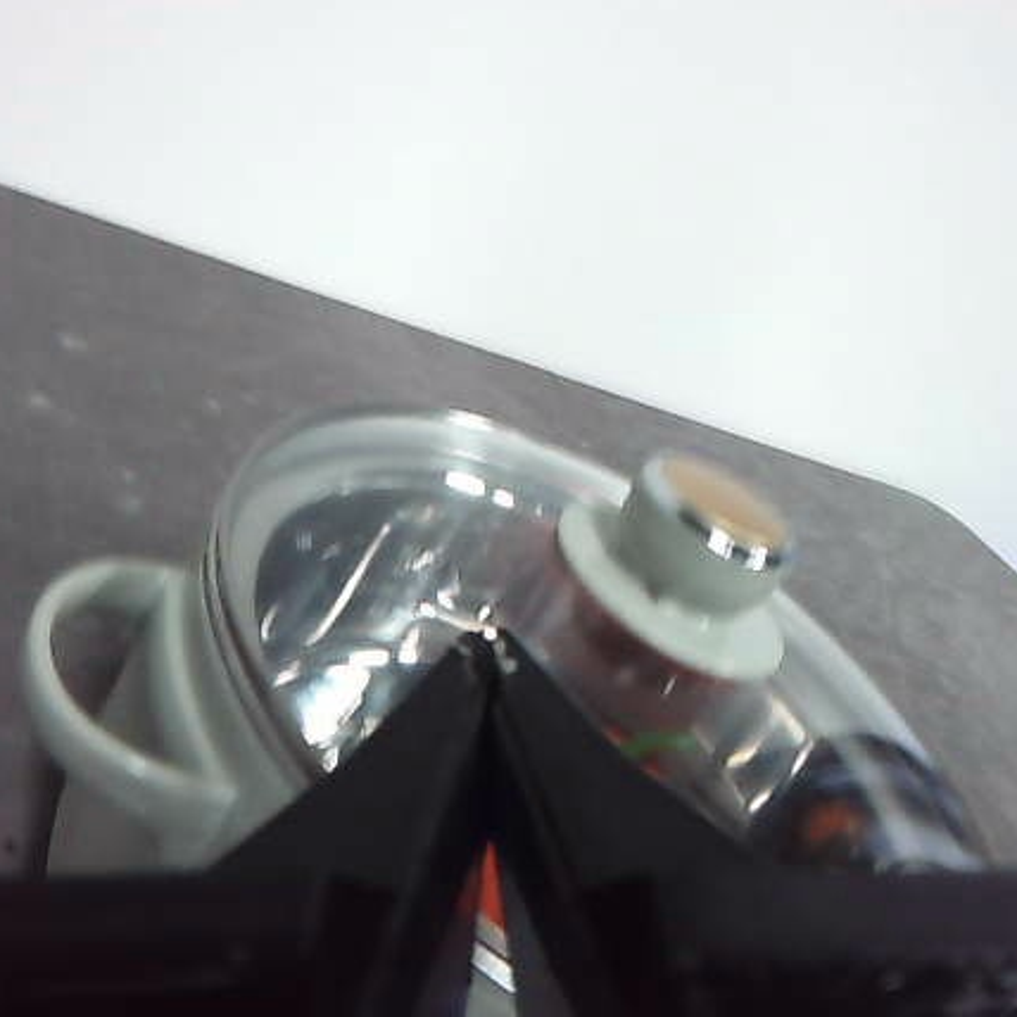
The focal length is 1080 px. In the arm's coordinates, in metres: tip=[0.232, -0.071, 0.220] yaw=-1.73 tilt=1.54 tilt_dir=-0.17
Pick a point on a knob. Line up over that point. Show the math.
Knob: pixel (704, 538)
Going straight down, the gripper lands: below the image
Gap right in the image ≈ 0.069 m
Gap up in the image ≈ 0.127 m
Image right, in the arm's axes = (cos(yaw), sin(yaw)) = (cos(-1.73), sin(-1.73)) = (-0.159, -0.987)
Image up, in the arm's axes = (-sin(yaw), cos(yaw)) = (0.987, -0.159)
Move = gap right × image right + gap up × image up = 0.069 × (-0.159, -0.987) + 0.127 × (0.987, -0.159) = (0.114, -0.088) m
New position = tip + move = (0.232, -0.071) + (0.114, -0.088) = (0.346, -0.159) m
Length of the move = √(0.114² + (-0.088)²) = 0.144 m
Lined up before the move (within 0.02 m)? 0.144 ≥ 0.02, so no
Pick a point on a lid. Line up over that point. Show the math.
Lid: pixel (400, 569)
Going straight down, the gripper lands: below the image
Gap right in the image ≈ 0.020 m
Gap up in the image ≈ 0.212 m
Image right, in the arm's axes = (cos(yaw), sin(yaw)) = (cos(-1.73), sin(-1.73)) = (-0.159, -0.987)
Image up, in the arm's axes = (-sin(yaw), cos(yaw)) = (0.987, -0.159)
Move = gap right × image right + gap up × image up = 0.020 × (-0.159, -0.987) + 0.212 × (0.987, -0.159) = (0.206, -0.053) m
New position = tip + move = (0.232, -0.071) + (0.206, -0.053) = (0.438, -0.124) m
Length of the move = √(0.206² + (-0.053)²) = 0.213 m
Lined up before the move (within 0.02 m)? 0.213 ≥ 0.02, so no
